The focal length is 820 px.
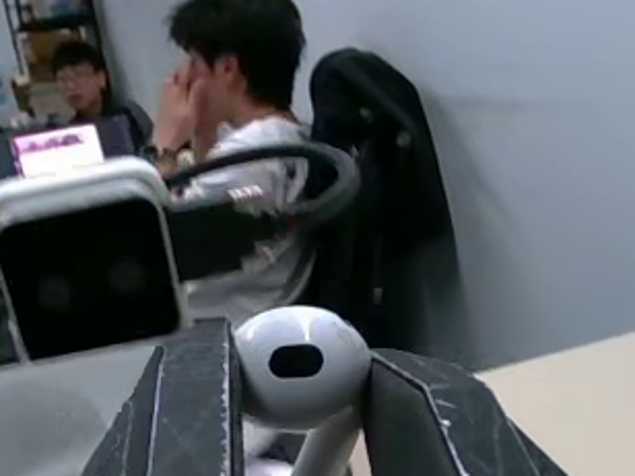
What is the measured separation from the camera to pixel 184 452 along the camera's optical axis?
66 mm

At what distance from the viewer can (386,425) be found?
91mm

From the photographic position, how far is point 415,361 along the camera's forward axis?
0.09 meters

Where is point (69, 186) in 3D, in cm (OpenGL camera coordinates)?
(-6.1, 1.3, -19.6)

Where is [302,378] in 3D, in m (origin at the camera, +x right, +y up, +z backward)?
(-0.002, -0.017, -0.095)

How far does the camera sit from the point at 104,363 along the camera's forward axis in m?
0.20

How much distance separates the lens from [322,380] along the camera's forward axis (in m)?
0.10

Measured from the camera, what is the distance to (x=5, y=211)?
0.626 feet

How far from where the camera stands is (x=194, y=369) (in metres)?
0.08

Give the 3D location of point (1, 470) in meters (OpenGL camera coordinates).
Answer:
(-0.074, -0.054, -0.180)

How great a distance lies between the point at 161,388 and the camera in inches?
3.00

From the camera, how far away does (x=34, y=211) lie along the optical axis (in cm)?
19.2
